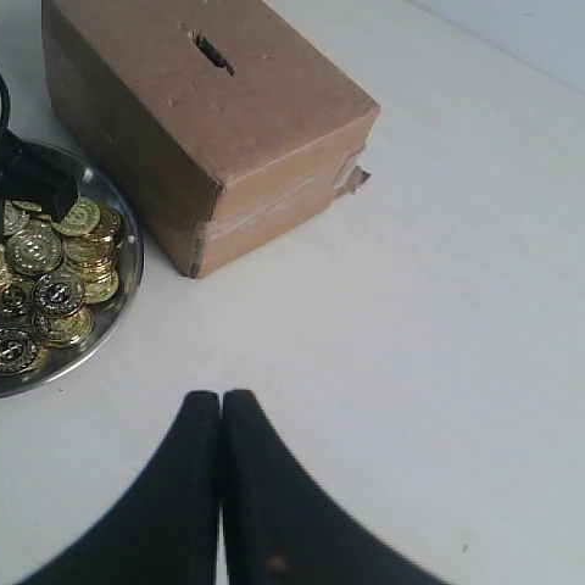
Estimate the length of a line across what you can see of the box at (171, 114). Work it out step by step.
Actual size ≈ 16.2 cm
Endpoints: (104, 167), (289, 24)
Size in pixels = sqrt((289 - 104)^2 + (167 - 24)^2) = 234 px
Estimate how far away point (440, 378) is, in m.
0.402
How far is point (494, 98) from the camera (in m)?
0.575
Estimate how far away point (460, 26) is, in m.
0.624
